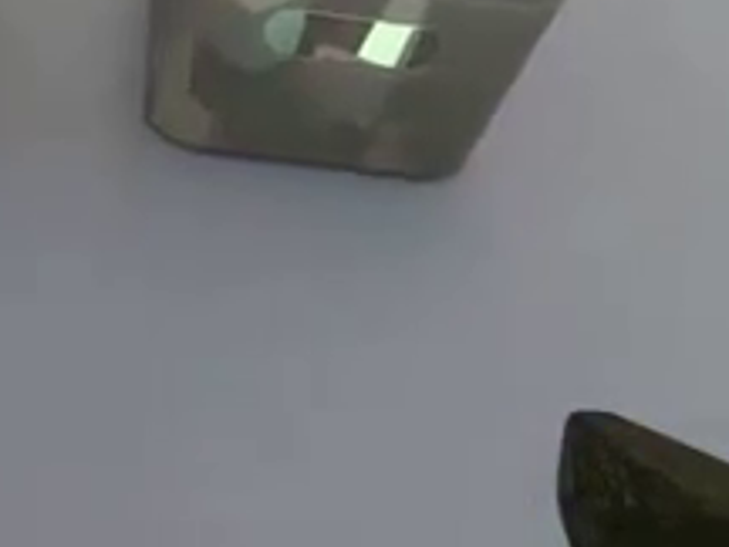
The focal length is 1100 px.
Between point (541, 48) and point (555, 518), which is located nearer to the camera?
point (555, 518)

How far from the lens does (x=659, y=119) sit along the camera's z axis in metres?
0.47

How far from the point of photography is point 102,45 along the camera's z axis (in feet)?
1.38

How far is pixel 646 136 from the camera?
0.46 metres

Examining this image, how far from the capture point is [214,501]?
292mm

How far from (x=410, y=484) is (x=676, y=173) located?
0.20m

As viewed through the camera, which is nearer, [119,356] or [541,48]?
[119,356]

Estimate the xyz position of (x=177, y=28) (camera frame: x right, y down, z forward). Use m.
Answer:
(-0.062, -0.080, 0.352)

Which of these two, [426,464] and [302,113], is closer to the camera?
[426,464]

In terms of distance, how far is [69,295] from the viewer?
12.92 inches

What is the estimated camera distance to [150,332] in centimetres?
32.6

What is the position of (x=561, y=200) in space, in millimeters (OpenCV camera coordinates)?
(69, -27, 421)

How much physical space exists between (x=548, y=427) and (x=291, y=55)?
141 mm

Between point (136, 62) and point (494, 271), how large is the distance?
15.8 centimetres

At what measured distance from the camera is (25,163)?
36.3 cm

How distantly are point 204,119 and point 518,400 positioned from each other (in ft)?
0.46

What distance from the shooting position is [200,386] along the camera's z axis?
1.045ft

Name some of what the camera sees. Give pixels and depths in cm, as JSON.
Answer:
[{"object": "teal block", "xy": [376, 42], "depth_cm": 35.9}]
